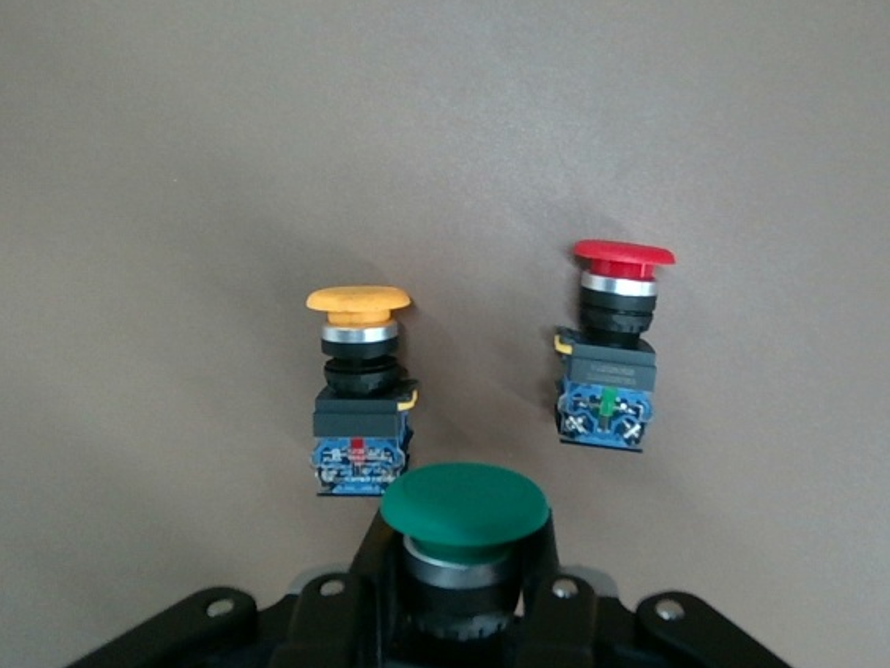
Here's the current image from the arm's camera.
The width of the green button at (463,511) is 0.039 m.
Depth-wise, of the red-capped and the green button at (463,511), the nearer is the green button.
